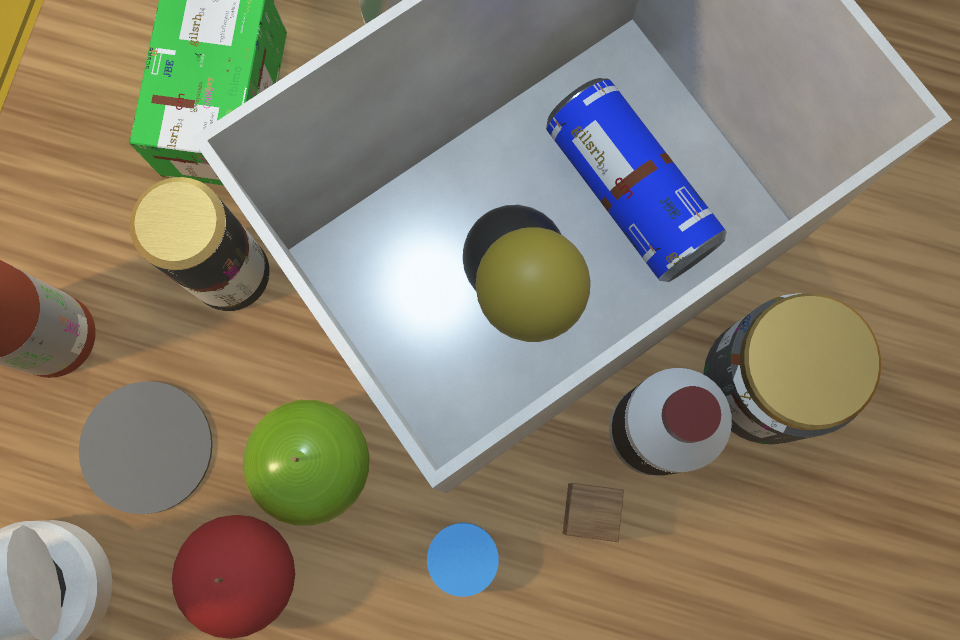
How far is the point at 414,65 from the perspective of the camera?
573mm

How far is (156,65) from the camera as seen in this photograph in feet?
2.176

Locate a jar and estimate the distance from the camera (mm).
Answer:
[795,368], 597 mm

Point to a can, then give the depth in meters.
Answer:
(199, 243), 0.577 meters

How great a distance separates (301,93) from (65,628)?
14.19 inches

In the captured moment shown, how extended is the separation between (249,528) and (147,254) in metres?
0.175

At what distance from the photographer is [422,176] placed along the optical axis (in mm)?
721

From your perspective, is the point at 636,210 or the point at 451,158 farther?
the point at 451,158

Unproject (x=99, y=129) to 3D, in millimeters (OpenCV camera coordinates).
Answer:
(-263, -132, 729)

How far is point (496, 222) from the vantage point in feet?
2.142

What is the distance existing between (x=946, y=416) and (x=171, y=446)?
51.0 centimetres

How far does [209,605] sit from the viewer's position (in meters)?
0.611

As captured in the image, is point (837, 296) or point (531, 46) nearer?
point (531, 46)

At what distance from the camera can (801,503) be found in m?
0.686

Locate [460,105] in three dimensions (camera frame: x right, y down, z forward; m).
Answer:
(-0.012, -0.137, 0.675)

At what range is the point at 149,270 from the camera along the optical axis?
0.712 meters

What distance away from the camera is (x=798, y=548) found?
2.234ft

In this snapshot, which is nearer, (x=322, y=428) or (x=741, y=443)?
(x=322, y=428)

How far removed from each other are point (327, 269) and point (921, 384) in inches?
15.87
